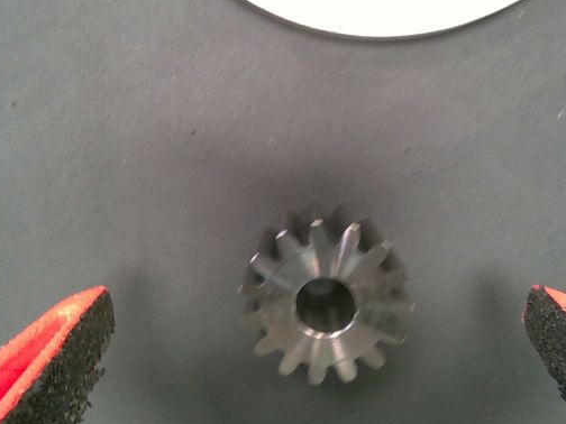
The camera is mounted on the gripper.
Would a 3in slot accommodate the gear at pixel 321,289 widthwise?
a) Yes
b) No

a

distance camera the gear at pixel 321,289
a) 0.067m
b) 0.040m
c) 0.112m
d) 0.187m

c

